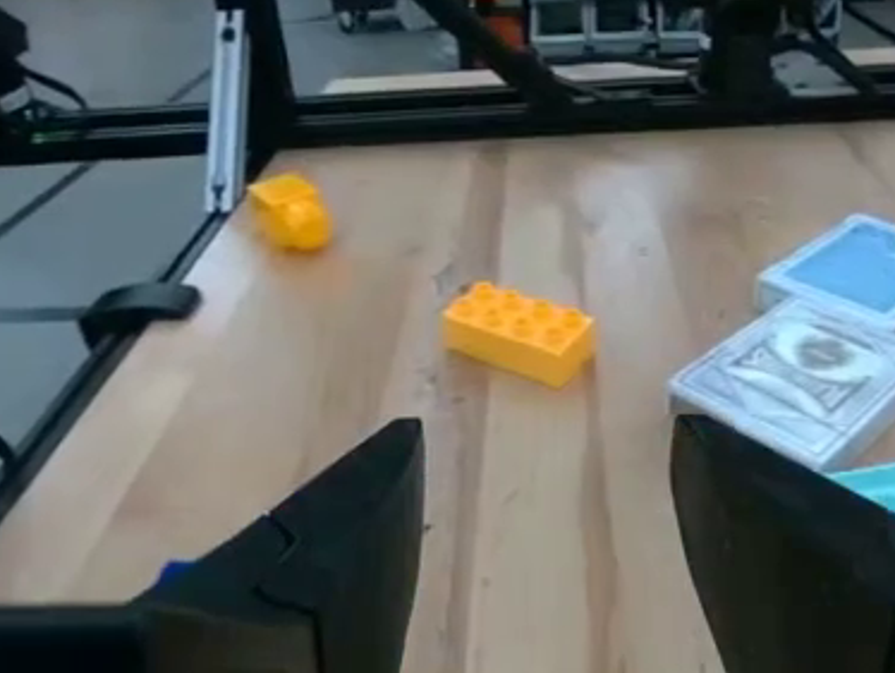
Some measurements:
Question: For a two-finger grasp, how wide is the yellow brick? Spell it out.
Answer: four centimetres

Question: How far away does the yellow brick sit from the point where this was shot? Spell it out.
Answer: thirty-four centimetres

Question: Let me know the depth of the cards. Spell it out.
Answer: thirty centimetres

Question: longest dimension the yellow brick
Spell it out.
Answer: seven centimetres

